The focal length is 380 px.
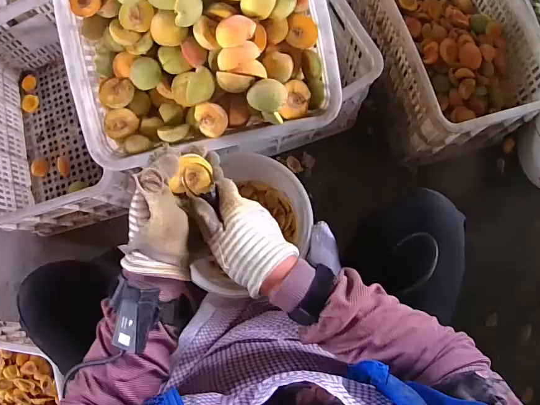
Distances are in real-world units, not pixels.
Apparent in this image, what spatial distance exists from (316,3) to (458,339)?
1.444 feet

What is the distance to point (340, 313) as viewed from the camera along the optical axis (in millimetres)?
354

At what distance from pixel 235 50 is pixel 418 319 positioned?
1.229 ft

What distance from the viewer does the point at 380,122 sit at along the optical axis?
0.87m

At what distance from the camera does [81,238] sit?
977mm

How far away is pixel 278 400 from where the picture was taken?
10.92 inches

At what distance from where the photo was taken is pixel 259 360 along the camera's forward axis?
43.6 cm

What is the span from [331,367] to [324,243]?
0.23m

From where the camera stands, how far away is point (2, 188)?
739 mm

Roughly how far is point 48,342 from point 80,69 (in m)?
0.39

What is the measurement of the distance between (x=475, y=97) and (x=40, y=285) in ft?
3.05

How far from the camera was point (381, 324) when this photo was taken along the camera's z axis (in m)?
0.35

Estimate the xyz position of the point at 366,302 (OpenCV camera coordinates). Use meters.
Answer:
(0.099, 0.100, 0.364)

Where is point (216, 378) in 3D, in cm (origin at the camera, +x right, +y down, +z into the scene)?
(-5.2, 21.3, 41.9)

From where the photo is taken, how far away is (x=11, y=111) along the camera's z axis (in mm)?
846

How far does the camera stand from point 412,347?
0.34 m

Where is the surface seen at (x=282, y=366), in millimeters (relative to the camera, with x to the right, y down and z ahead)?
(23, 193, 421)

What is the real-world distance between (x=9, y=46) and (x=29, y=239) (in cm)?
54.7
